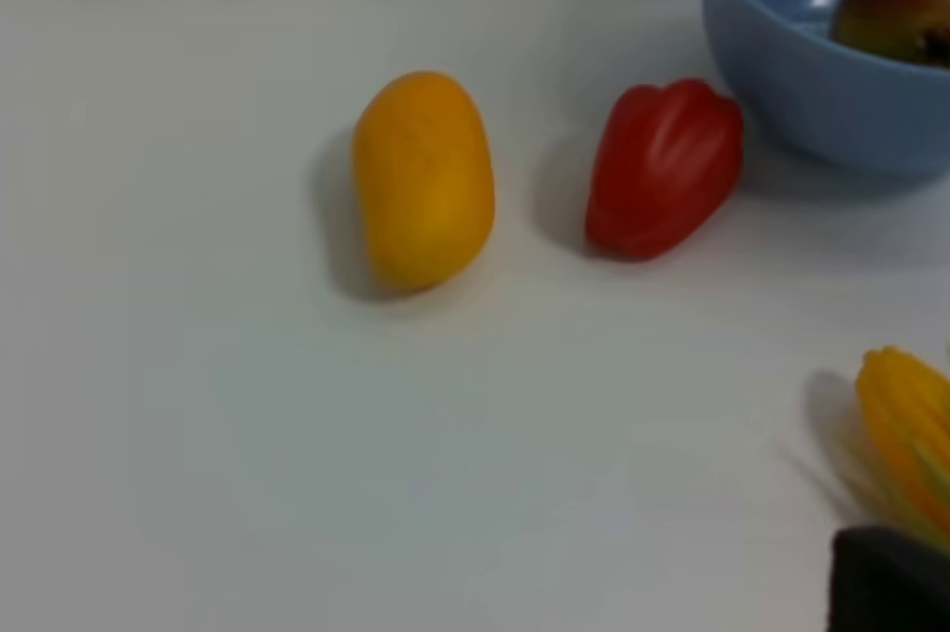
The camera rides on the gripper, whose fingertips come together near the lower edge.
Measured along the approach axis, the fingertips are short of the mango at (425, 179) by 28.5 cm.
